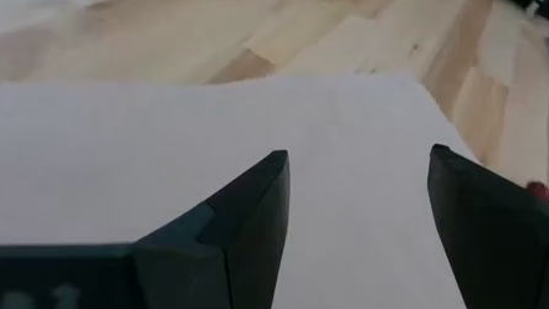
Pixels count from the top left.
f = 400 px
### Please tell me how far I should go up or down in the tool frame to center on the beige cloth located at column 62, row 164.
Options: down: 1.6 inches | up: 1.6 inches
down: 1.6 inches

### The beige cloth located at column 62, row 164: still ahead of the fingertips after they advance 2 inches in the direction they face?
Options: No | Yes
Yes

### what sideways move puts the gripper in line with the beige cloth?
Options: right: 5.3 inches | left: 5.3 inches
left: 5.3 inches

